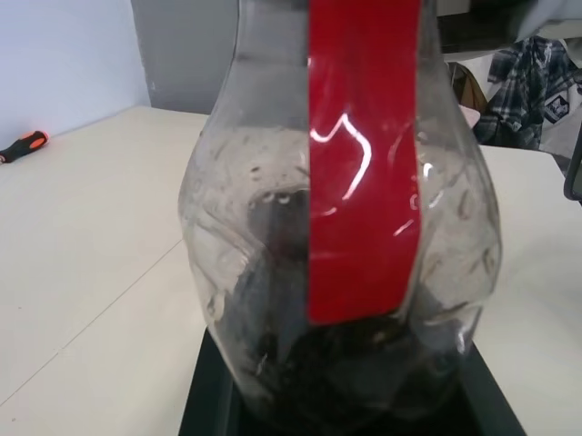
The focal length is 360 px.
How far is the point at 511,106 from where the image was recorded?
1182 millimetres

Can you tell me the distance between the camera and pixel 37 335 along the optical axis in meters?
0.268

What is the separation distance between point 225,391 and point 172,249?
1.007 ft

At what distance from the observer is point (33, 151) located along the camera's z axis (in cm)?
58.9

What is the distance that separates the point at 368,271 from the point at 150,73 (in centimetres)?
90.2

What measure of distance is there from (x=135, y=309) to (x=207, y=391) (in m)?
0.251

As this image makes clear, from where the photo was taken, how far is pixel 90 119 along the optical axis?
0.753 meters

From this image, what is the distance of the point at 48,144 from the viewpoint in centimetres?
61.2

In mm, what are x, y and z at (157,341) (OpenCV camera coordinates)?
(-98, 90, 264)

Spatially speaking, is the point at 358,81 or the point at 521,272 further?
the point at 521,272

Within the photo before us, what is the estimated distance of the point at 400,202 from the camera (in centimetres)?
6.0

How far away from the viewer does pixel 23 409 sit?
0.222m

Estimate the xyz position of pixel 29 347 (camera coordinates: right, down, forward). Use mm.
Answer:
(-191, 94, 260)

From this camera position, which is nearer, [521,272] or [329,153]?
[329,153]

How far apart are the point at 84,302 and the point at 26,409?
3.56 inches

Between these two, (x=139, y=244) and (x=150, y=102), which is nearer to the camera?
(x=139, y=244)

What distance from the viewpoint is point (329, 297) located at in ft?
0.206
